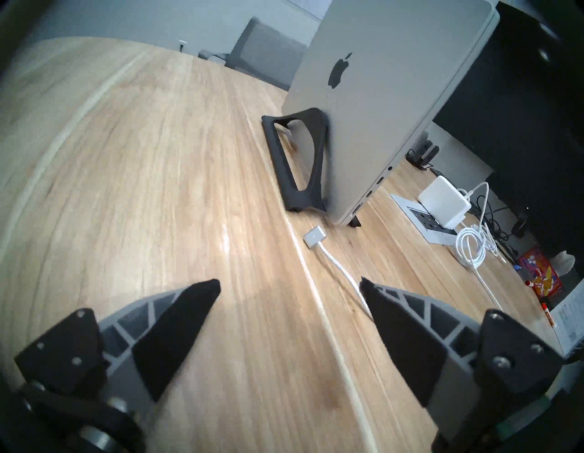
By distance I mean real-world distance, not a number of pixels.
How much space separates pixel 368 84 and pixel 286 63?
51.58 inches

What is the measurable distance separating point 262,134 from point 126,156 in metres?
0.200

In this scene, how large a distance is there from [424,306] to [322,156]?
0.638ft

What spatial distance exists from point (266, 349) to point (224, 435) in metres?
0.047

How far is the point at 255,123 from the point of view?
1.125ft

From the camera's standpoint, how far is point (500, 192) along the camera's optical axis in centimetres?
84.5

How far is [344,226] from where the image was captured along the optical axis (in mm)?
252

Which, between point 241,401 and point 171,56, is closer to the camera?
point 241,401

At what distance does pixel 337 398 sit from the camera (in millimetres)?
116

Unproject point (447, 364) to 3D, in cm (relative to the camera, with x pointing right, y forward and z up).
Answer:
(4.5, 5.5, -4.0)

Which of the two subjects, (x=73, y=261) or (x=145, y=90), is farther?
(x=145, y=90)

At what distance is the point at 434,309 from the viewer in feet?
0.241

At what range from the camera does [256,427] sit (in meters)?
0.089

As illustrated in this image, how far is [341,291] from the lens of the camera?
0.583ft

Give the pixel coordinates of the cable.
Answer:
(352, 282)

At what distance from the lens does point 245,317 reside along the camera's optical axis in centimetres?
12.6

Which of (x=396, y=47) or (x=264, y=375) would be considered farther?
(x=396, y=47)

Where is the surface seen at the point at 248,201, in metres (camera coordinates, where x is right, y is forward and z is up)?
(-0.038, 0.200, 0.021)
